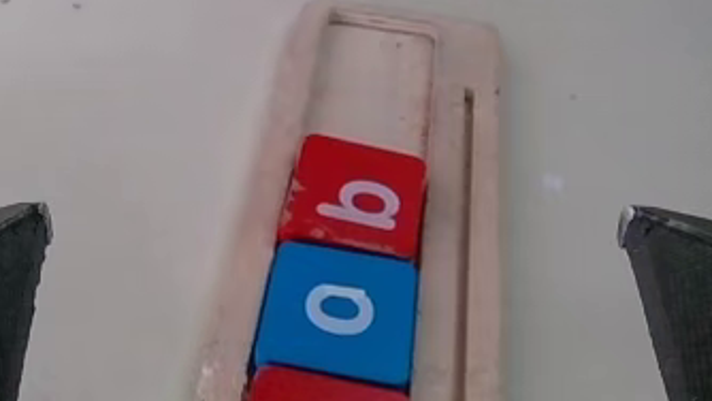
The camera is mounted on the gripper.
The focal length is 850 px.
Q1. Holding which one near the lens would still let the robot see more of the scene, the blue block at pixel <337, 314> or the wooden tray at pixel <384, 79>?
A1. the blue block

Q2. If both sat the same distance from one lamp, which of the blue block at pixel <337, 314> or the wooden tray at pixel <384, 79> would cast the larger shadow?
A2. the wooden tray

